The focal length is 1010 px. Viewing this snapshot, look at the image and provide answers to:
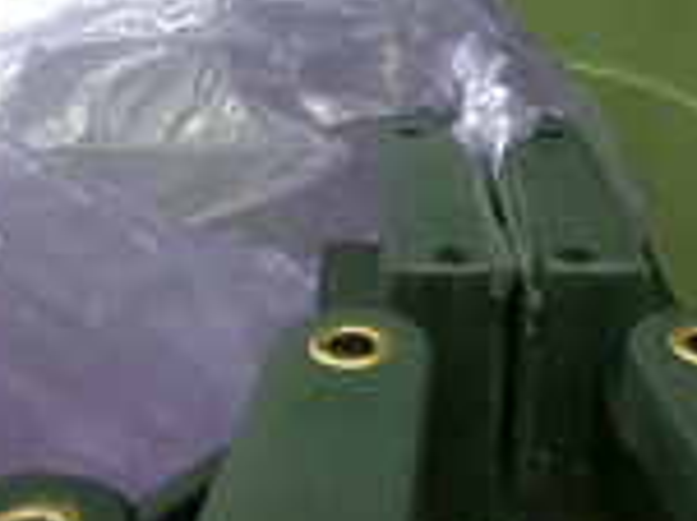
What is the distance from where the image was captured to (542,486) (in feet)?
0.294

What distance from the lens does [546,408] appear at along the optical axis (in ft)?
0.284

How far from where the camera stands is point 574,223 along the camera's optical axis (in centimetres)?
8.9

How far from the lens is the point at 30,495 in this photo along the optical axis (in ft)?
0.207

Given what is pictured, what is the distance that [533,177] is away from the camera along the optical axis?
9.7 cm

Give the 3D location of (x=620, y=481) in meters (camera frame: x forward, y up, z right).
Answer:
(0.080, -0.018, 0.022)

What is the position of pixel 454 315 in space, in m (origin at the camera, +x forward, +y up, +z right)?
(0.084, -0.004, 0.009)

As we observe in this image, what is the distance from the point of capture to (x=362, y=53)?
0.126 m

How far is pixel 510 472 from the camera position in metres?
0.091

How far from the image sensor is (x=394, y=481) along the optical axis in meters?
0.063

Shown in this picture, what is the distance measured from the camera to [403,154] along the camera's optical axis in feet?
0.334

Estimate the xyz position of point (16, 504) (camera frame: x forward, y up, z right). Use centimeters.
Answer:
(6.3, -1.5, -2.0)

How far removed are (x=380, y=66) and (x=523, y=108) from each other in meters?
0.022

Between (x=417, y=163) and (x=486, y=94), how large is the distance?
2.1 centimetres
